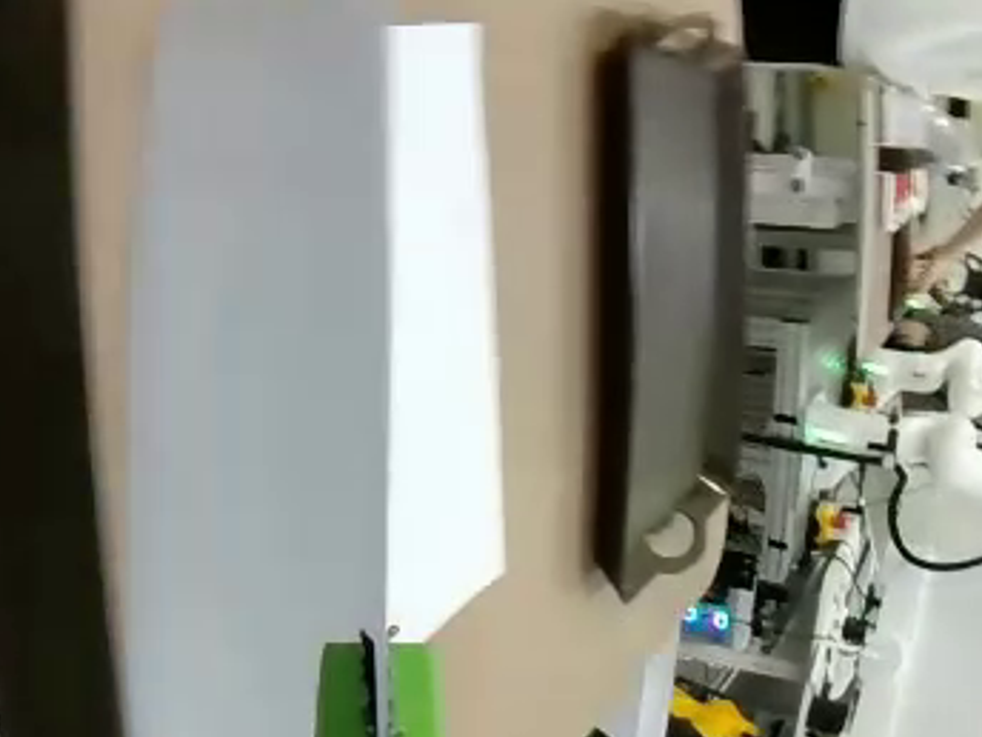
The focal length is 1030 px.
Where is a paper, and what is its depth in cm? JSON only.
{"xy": [446, 495], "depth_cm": 51.8}
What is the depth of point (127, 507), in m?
0.33
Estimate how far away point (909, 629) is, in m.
2.45
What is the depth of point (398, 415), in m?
0.47
